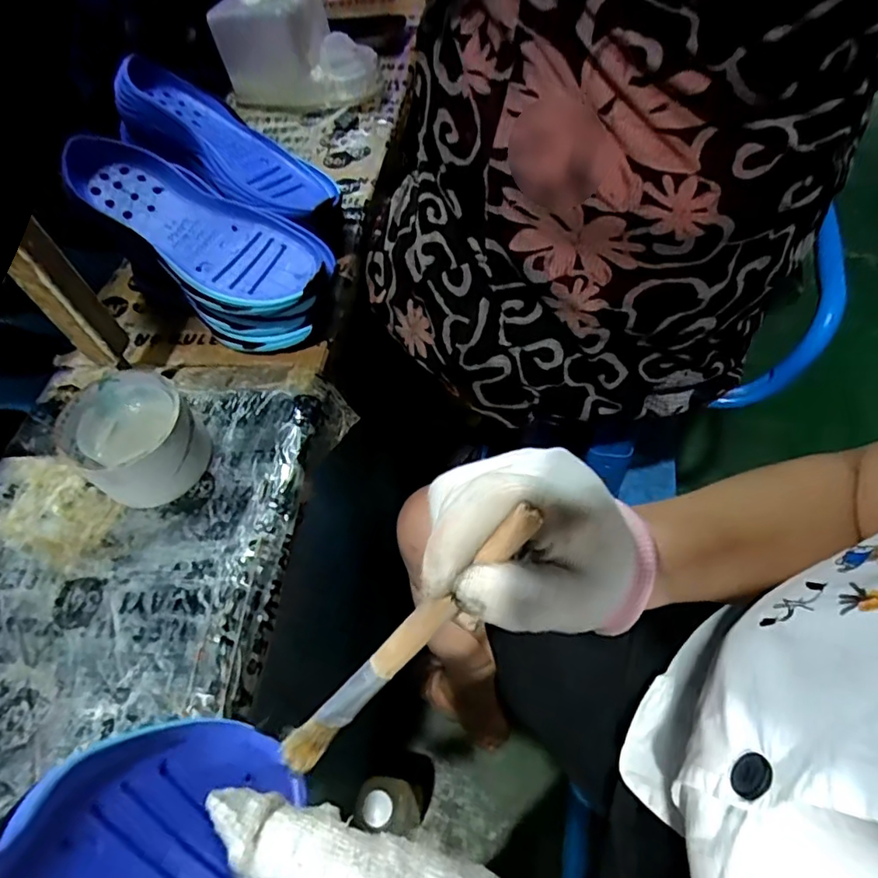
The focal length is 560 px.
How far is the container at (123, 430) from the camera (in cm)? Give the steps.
Edges: (86, 387), (187, 492)
Real span ≈ 9.9 cm
Span in pixels = sqrt((187 - 86)^2 + (492 - 387)^2) = 146 px
Depth = focal length * real span / span in pixels = 560 * 9.9 / 146 = 38.0 cm
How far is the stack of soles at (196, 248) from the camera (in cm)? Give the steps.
Edges: (62, 168), (330, 300)
Real span ≈ 23.0 cm
Span in pixels = sqrt((330 - 62)^2 + (300 - 168)^2) = 299 px
Depth = focal length * real span / span in pixels = 560 * 23.0 / 299 = 43.1 cm
